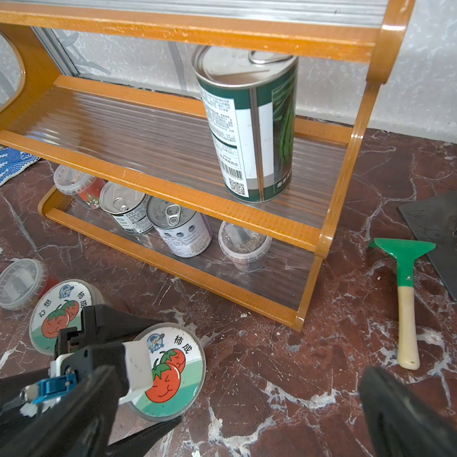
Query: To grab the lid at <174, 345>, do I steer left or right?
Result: For the lid at <174, 345>, it's left.
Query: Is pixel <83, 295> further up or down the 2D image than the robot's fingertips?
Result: Pixel <83, 295> is further up in the 2D image.
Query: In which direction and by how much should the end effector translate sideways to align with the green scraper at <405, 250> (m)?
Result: 0.217 meters to the right to line up with the green scraper at <405, 250>.
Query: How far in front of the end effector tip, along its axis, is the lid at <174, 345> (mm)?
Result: Roughly 130 millimeters ahead of the tips.
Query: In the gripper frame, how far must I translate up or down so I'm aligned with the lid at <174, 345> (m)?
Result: For the arm to point straight at the lid at <174, 345>, its up/down shift in gripper coordinates is 0.136 meters down.
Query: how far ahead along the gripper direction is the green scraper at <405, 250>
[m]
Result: 0.229 meters in the pointing direction.
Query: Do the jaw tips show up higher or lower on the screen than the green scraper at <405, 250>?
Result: The jaw tips are lower in the 2D image.
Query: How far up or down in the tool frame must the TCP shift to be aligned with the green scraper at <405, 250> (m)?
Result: In the gripper's own frame, the vertical correction needed to align with the green scraper at <405, 250> is 0.084 meters down.
